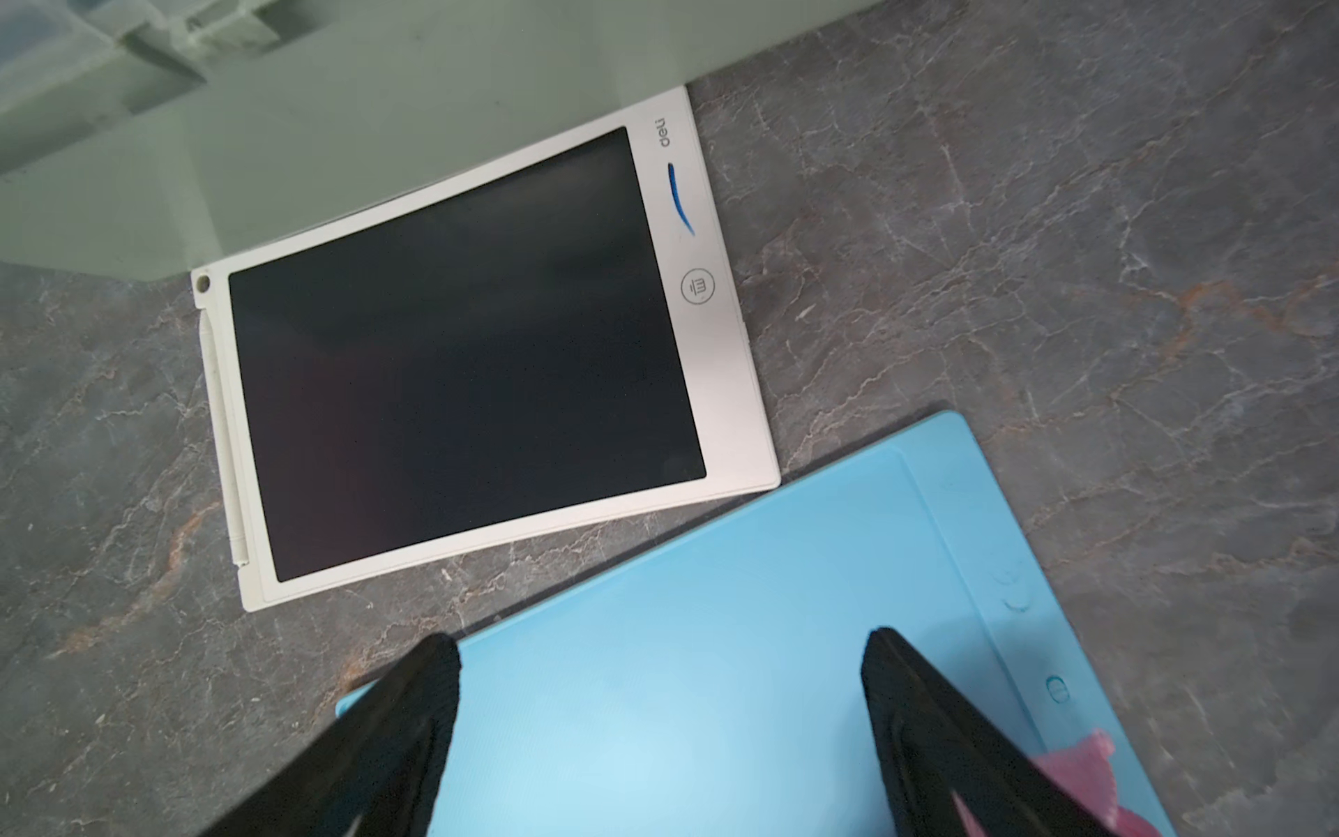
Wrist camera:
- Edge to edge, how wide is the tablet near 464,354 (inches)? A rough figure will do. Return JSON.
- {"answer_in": 6}
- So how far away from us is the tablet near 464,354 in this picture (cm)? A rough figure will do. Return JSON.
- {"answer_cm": 21}
